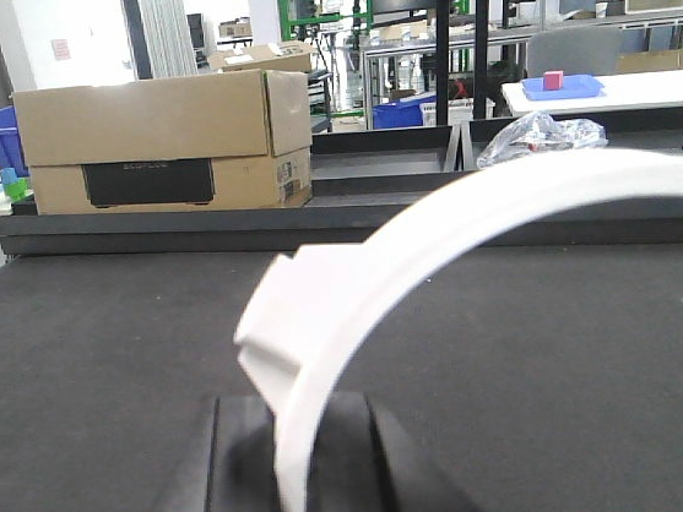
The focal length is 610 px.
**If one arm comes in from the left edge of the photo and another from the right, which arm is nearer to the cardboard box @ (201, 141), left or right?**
Left

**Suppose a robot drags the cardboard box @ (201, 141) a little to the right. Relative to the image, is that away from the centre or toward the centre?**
Toward the centre

